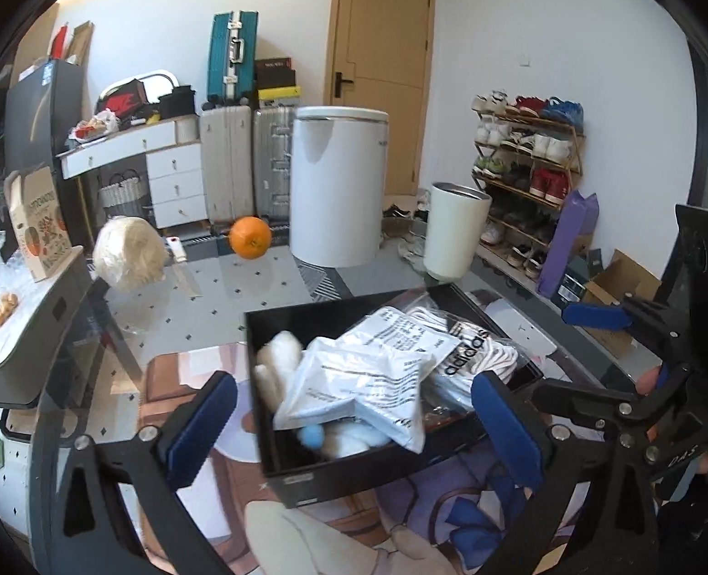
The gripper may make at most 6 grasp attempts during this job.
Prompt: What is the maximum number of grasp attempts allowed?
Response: 6 attempts

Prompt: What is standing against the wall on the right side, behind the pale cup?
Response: A shoe rack

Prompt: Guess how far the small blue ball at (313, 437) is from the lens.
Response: About 12.2 centimeters.

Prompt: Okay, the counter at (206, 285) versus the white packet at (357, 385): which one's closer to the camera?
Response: The white packet.

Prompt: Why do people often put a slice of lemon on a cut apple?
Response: Lemon juice slows the apple's flesh from turning brown.

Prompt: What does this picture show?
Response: It shows a robot gripper in front of an open box of packaged items on a table in a lived-in room.

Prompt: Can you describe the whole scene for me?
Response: A black box holding white packets and other small items sits on a glass table, with dark gripper jaws with blue pads in front of it. Around it are an orange fruit, a pale cup and a tall white container. Further back are suitcases, a white desk with drawers, a wooden door and a rack full of shoes.

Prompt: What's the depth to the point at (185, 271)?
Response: About 36.7 centimeters.

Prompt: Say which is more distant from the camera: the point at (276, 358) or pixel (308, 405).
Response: The point at (276, 358).

